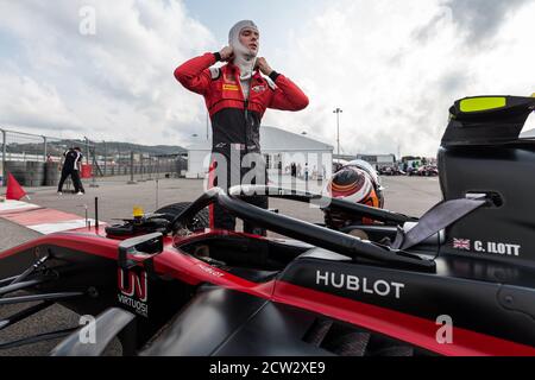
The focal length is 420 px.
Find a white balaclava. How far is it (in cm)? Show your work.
Pixel: (241, 50)
Edges: (239, 21), (246, 80)
Span in pixels = √((246 − 239)² + (80 − 21)²) = 59 px
Physical span ≈ 36.1 cm
Depth = focal length × physical span ÷ span in pixels = 420 × 36.1 ÷ 59 = 257.0 cm
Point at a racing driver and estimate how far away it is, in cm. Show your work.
Pixel: (239, 113)
Edges: (232, 229), (239, 23)
Span in pixels = √((239 − 232)² + (229 − 23)²) = 206 px
Physical span ≈ 128.0 cm
Depth = focal length × physical span ÷ span in pixels = 420 × 128.0 ÷ 206 = 261.0 cm
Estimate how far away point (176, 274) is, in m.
1.490
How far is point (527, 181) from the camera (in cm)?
127.7
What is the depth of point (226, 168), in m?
2.545
